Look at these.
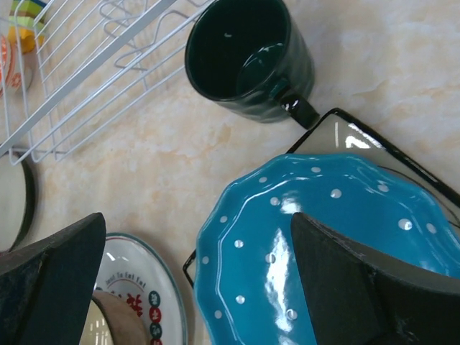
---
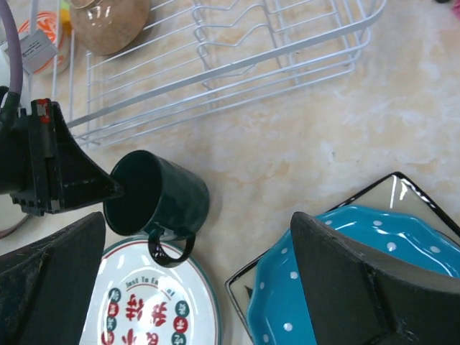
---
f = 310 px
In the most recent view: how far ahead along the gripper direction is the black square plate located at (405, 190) 3.7 inches
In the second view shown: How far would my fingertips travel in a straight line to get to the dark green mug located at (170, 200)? 6.3 inches
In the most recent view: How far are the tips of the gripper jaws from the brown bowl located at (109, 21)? 15.5 inches
